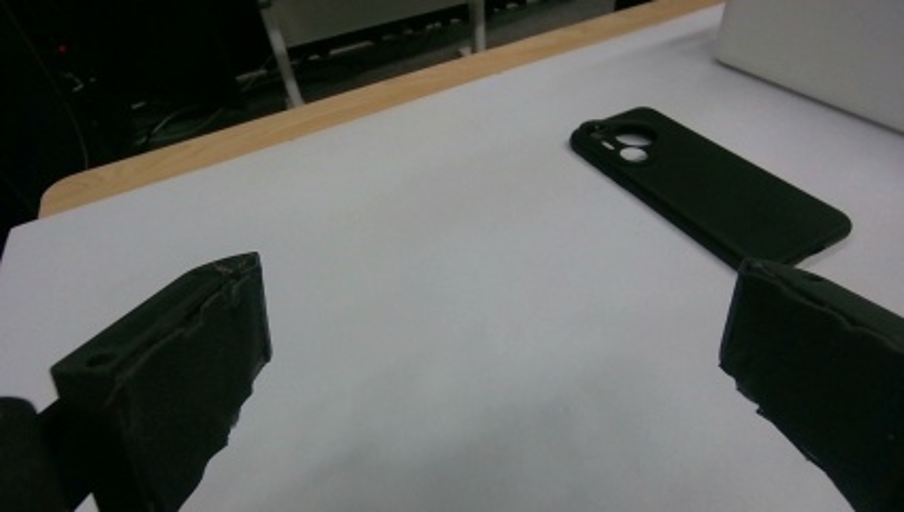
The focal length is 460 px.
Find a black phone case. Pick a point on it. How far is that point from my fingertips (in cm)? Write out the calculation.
Where the fingertips would meet: pixel (491, 287), depth ~ 11.4 cm
Black phone case: pixel (743, 212), depth ~ 26.4 cm
Forward = object depth - fingertip depth = 26.4 - 11.4 = 15.0 cm
Right of the fingertips ~ 15.7 cm
Down from the fingertips ~ -3.3 cm
Straight-line distance = sqrt(forward**2 + right**2 + down**2) = sqrt(15.0**2 + 15.7**2 + (-3.3)**2) = 22.0 cm
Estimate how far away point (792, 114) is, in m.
0.35
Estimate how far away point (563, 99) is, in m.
0.39
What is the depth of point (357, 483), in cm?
18.3
